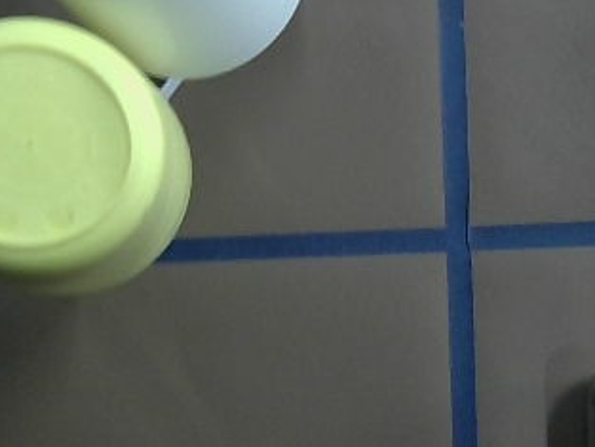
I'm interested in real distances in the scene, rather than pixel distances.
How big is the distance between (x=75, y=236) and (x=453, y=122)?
0.619 ft

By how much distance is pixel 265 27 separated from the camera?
0.833ft

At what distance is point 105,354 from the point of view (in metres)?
0.354

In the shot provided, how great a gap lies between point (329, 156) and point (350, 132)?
0.013 meters

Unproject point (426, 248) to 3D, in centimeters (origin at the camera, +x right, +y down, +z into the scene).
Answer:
(5.1, 1.0, 34.7)

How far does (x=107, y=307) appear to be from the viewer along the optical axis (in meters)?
0.353

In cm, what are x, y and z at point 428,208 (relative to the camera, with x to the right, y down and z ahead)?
(5.2, -0.6, 34.6)

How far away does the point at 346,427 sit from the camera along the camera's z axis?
0.352 meters

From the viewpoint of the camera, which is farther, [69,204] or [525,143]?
[525,143]

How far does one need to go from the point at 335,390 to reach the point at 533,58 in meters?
0.152

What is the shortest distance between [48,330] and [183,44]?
6.43 inches

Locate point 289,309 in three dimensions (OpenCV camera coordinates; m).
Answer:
(-0.003, 0.034, 0.350)

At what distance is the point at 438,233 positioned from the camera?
346 millimetres

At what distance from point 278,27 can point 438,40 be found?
0.101m

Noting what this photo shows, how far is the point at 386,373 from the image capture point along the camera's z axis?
0.350 metres

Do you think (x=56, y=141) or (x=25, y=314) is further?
(x=25, y=314)

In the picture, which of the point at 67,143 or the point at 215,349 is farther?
the point at 215,349

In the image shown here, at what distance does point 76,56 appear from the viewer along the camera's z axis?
0.639ft

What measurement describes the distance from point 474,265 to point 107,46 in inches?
7.59

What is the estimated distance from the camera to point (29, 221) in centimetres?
19.4

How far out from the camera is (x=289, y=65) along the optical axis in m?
0.345
